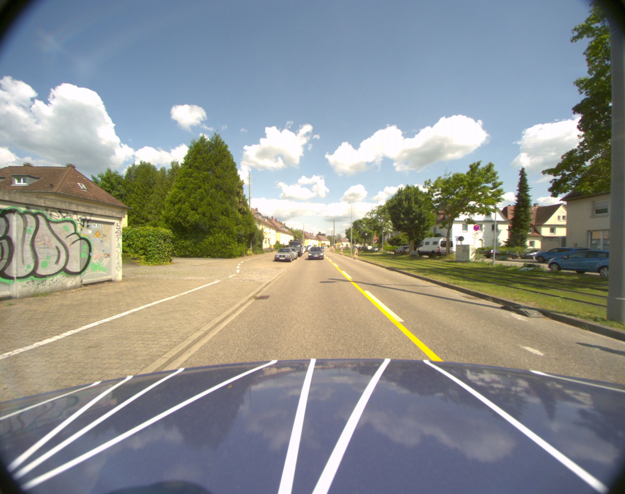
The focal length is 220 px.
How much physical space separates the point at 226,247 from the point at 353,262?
13069mm

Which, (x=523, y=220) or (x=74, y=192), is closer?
(x=74, y=192)

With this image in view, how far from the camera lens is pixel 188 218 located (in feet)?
72.5

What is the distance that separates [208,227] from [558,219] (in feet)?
219

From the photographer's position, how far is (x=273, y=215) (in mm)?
74723

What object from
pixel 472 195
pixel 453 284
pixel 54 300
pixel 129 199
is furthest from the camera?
pixel 129 199

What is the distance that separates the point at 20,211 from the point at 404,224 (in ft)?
110

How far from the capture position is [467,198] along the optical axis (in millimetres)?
22939

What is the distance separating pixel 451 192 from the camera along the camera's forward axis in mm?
21955

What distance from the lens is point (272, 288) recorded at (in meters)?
9.04

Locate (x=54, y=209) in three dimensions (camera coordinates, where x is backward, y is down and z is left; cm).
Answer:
(-621, -114, 734)

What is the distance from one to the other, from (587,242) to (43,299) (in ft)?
122

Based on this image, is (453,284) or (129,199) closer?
(453,284)

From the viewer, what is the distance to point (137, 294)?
23.3 ft

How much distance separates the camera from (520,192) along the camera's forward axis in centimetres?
3838

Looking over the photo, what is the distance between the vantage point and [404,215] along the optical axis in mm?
31371

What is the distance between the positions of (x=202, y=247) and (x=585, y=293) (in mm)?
25670

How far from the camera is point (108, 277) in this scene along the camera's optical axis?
26.3ft

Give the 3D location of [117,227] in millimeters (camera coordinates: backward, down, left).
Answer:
(-8252, -841, 7372)

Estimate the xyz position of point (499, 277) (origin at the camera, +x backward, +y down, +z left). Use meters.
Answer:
(-11.73, 1.53, -9.92)

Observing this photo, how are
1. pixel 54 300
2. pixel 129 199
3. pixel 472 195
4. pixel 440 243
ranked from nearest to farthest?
1. pixel 54 300
2. pixel 472 195
3. pixel 440 243
4. pixel 129 199

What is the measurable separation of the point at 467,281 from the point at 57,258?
15.3 metres

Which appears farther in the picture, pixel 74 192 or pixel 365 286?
pixel 74 192
